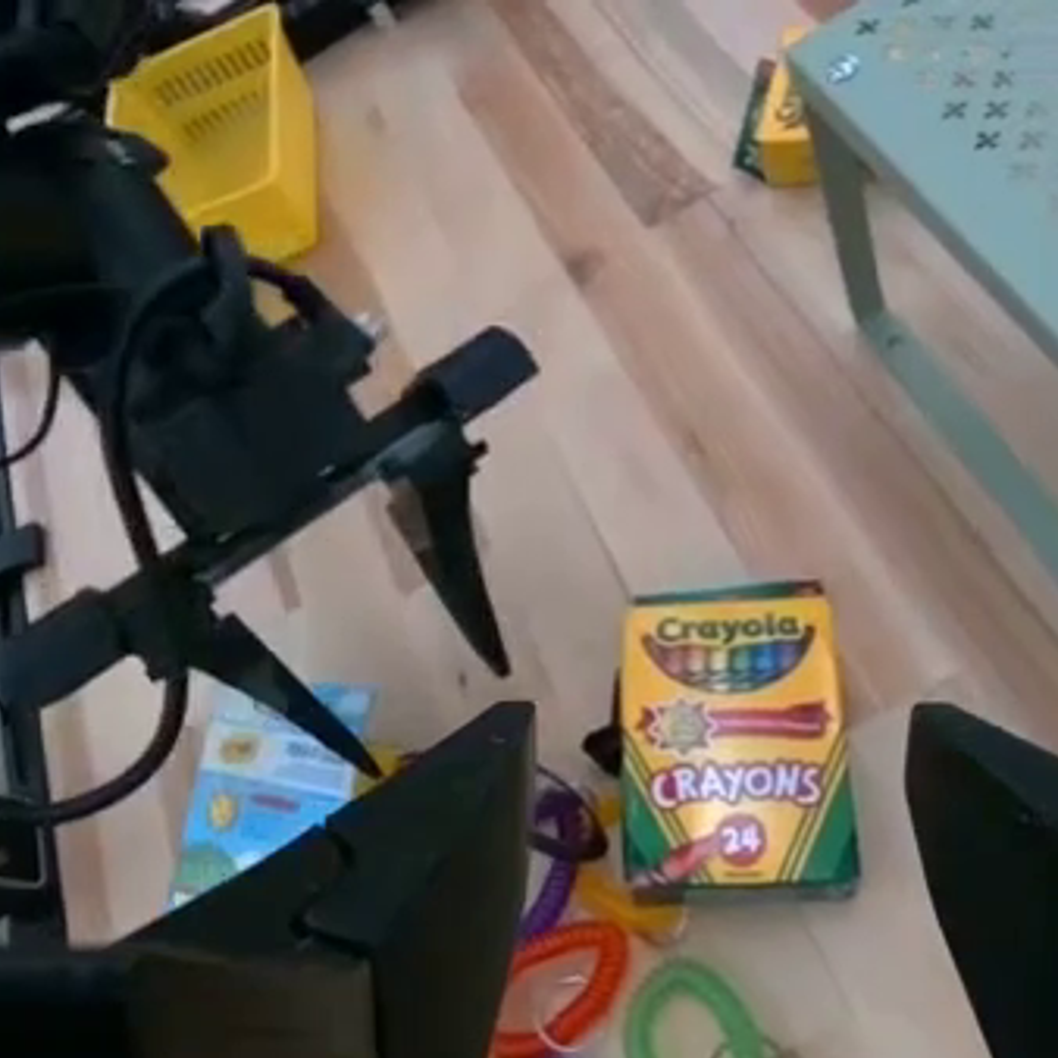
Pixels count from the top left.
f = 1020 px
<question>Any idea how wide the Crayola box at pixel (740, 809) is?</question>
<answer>roughly 70 millimetres</answer>
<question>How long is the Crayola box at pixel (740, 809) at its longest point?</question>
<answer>roughly 101 millimetres</answer>
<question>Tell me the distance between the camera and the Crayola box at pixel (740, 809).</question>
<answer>roughly 320 millimetres</answer>
